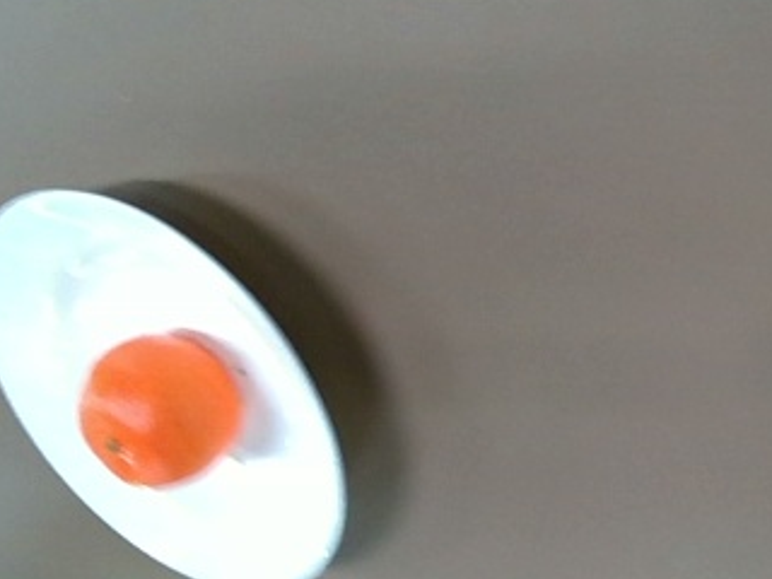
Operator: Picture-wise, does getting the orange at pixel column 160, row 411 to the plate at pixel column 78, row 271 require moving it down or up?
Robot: Up.
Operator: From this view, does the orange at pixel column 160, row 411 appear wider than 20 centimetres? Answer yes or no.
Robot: No.
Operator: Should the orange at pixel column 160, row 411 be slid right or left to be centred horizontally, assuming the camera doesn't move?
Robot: Right.
